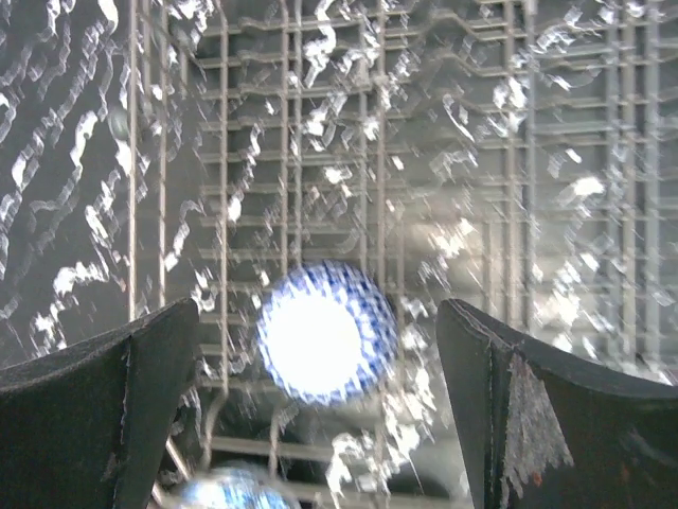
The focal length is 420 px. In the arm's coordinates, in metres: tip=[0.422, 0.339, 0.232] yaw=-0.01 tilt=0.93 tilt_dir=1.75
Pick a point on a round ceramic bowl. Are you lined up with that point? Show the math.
Round ceramic bowl: at (325, 328)
Spot straight below the gripper: (378, 286)
Gap right in the image ≈ -0.032 m
Gap up in the image ≈ -0.028 m
Image right, in the arm's axes = (cos(yaw), sin(yaw)) = (cos(-0.01), sin(-0.01)) = (1.000, -0.010)
Image up, in the arm's axes = (-sin(yaw), cos(yaw)) = (0.010, 1.000)
Move = gap right × image right + gap up × image up = -0.032 × (1.000, -0.010) + (-0.028) × (0.010, 1.000) = (-0.032, -0.028) m
Goal = tip + move = (0.422, 0.339) + (-0.032, -0.028) = (0.390, 0.311) m
Length of the move = √((-0.032)² + (-0.028)²) = 0.043 m
Lined up (within 0.02 m)? 0.043 ≥ 0.02, so no
